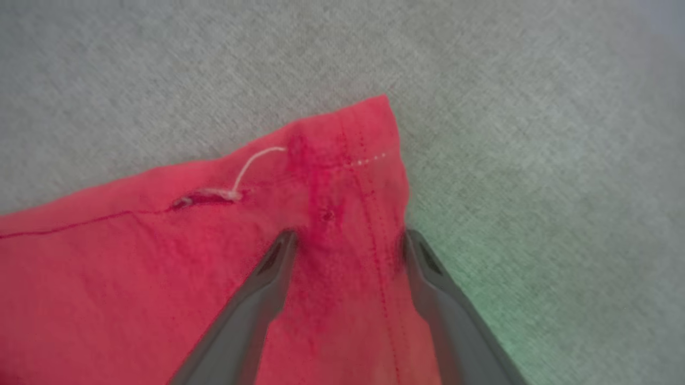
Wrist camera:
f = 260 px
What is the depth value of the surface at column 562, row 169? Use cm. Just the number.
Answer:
10.5
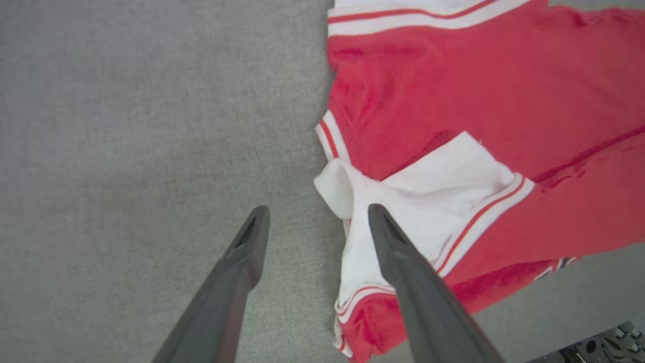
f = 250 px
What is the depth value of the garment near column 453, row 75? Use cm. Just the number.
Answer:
16.8
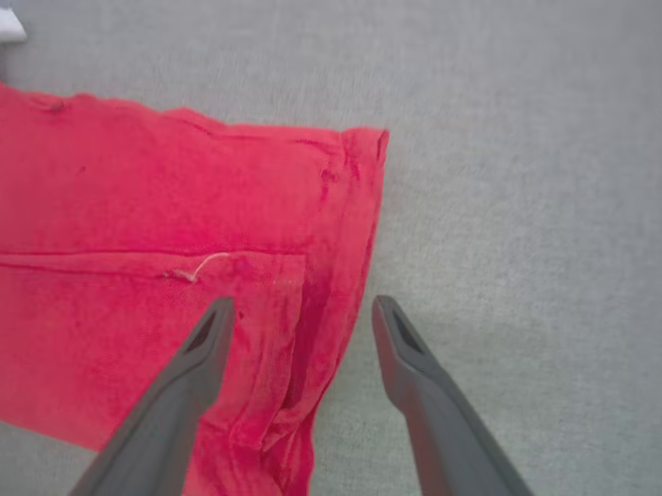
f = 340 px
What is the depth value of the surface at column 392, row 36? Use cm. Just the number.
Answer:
25.0
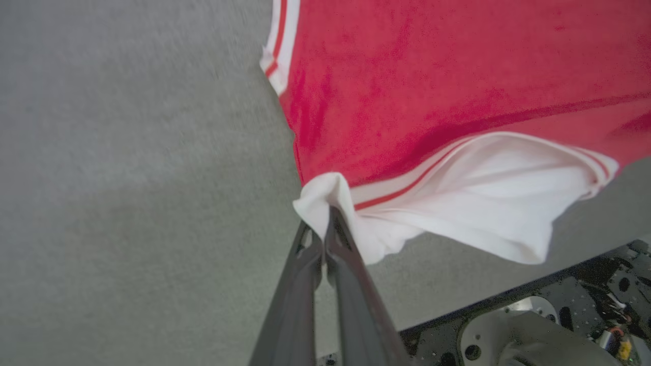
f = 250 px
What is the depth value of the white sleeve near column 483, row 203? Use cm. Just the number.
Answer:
15.4
